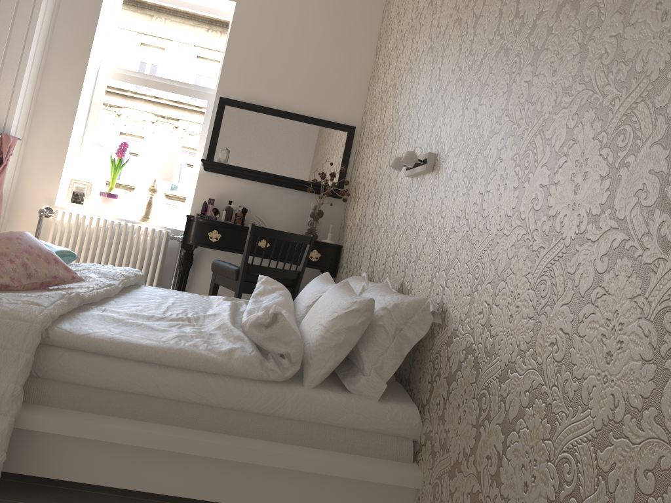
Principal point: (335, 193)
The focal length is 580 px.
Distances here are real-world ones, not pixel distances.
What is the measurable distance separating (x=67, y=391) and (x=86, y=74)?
3.23 metres

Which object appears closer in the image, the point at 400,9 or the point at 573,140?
the point at 573,140

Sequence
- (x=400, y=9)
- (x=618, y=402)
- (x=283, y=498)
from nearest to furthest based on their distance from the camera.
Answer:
1. (x=618, y=402)
2. (x=283, y=498)
3. (x=400, y=9)

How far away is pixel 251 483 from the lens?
1602 mm

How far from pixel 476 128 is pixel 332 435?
3.32 ft

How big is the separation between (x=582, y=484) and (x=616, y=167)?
20.9 inches

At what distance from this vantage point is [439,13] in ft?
8.60

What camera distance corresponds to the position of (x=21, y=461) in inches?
60.2

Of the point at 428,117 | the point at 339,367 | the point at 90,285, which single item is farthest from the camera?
the point at 428,117

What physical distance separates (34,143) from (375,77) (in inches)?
99.3

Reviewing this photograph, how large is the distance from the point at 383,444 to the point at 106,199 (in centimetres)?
323

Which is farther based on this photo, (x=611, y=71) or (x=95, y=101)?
(x=95, y=101)

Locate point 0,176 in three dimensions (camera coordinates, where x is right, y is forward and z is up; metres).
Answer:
(-2.24, 3.87, 0.11)

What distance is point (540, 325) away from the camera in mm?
1163

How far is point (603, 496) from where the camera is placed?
0.87m

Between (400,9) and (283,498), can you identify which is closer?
(283,498)

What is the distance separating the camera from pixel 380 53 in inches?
167

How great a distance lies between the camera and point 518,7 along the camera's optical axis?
65.0 inches

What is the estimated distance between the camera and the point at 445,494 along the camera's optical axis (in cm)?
145

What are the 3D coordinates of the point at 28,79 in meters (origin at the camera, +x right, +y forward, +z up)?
(-2.13, 4.01, 0.79)

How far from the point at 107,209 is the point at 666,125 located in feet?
13.2

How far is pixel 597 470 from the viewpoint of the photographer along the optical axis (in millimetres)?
902

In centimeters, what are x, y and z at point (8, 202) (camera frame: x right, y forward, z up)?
(-231, 409, -6)
